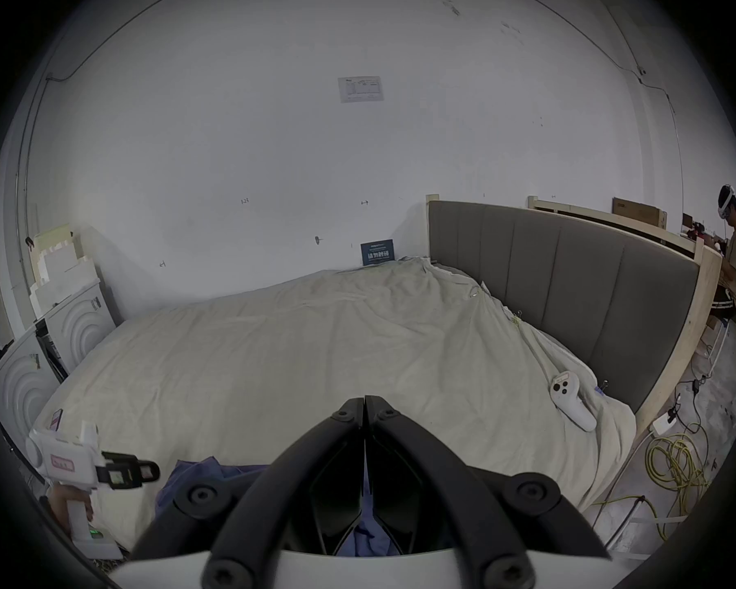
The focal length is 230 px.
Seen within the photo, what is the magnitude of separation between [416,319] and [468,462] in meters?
0.412

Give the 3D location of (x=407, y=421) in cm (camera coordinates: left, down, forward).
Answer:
(-1.5, 4.8, 7.9)

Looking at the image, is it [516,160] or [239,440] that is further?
[516,160]

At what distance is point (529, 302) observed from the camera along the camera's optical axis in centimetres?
50.2

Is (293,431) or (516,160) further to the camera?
(516,160)

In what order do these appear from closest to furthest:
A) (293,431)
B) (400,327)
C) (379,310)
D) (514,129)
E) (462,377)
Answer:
(293,431) → (462,377) → (400,327) → (379,310) → (514,129)

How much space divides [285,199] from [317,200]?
0.162 metres

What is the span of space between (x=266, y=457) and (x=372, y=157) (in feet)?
4.087

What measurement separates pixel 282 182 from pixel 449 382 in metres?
1.112

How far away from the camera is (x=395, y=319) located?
656 mm

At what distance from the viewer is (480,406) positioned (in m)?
0.361

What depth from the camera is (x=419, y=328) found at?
595mm

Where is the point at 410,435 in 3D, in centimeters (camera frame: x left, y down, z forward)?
(-1.5, 4.9, 7.0)

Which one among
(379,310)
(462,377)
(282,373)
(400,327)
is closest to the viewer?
(462,377)

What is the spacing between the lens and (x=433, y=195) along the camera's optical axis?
1.087 meters

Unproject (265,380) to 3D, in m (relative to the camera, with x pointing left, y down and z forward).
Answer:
(0.243, 0.204, 0.492)

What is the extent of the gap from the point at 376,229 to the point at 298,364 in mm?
866

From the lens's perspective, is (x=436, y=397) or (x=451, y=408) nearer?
(x=451, y=408)

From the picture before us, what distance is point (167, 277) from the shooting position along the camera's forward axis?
105.0cm

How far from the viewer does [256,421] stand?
387 millimetres

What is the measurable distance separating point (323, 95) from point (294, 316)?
1.086 m

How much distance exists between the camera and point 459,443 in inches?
12.14

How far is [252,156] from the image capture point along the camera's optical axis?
36.70 inches
